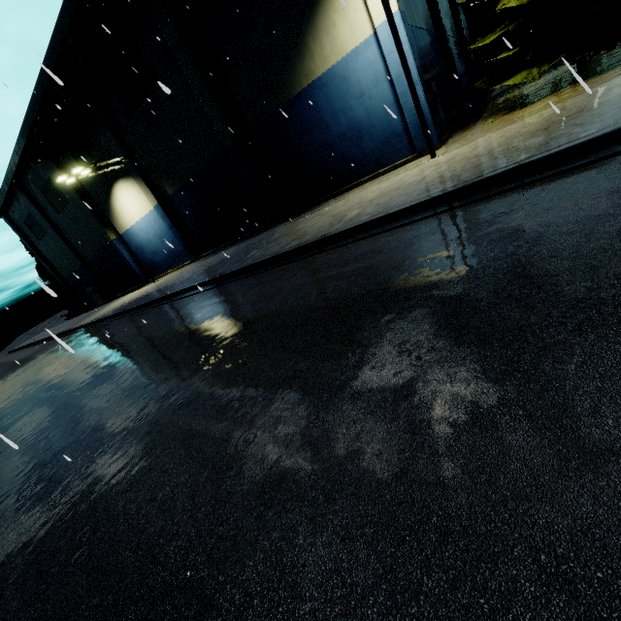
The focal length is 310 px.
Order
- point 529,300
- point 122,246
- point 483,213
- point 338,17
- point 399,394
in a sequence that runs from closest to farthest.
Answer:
point 399,394, point 529,300, point 483,213, point 338,17, point 122,246

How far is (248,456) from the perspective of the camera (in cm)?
285

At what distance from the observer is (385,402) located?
2619 mm

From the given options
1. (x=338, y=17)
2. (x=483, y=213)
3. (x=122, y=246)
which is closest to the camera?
(x=483, y=213)

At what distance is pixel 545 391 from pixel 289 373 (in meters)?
2.50

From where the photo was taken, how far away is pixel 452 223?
5418 millimetres

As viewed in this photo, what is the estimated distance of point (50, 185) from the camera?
31.5m

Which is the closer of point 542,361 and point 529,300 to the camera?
point 542,361

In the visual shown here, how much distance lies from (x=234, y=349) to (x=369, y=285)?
2.48 metres

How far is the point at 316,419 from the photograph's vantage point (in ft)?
9.31

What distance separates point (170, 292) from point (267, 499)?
44.1ft

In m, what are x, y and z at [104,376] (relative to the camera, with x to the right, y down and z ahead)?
(-5.26, 1.70, 7.93)

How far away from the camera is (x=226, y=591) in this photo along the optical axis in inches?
75.4

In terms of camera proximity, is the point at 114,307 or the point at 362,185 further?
the point at 114,307

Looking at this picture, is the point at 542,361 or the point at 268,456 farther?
the point at 268,456

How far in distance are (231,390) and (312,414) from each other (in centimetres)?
158

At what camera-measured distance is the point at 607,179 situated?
13.4 ft

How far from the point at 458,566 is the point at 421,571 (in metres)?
0.18

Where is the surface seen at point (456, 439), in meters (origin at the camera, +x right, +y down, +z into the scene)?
(0.96, 0.85, 2.04)

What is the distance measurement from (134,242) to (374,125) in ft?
82.9

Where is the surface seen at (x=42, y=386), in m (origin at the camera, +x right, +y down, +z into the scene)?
(-9.48, 2.69, 10.98)

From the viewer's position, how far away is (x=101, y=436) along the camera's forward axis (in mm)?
4840

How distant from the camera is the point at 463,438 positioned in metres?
2.03
